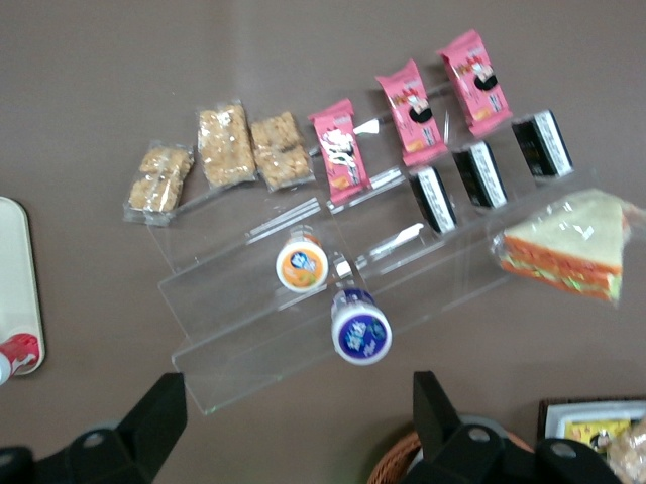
Which is the closer of the two, pixel [229, 263] or the wrapped sandwich at [566, 248]?

the wrapped sandwich at [566, 248]

More than 90cm between the camera and the orange-lidded bottle at [300, 266]?

no

i need the depth for the blue-lidded bottle at [359, 328]
Report lengths in cm.

35.8cm

Which is farther from the spot the photo was taken from, pixel [108, 76] or pixel [85, 448]?

pixel [108, 76]

What's the depth to pixel [478, 76] (cm)?

49.2cm

Pick the nearer of pixel [425, 201] and pixel [254, 441].

pixel [425, 201]

From where this photo was taken, how far away is pixel [351, 215] (cm)?

57.5cm

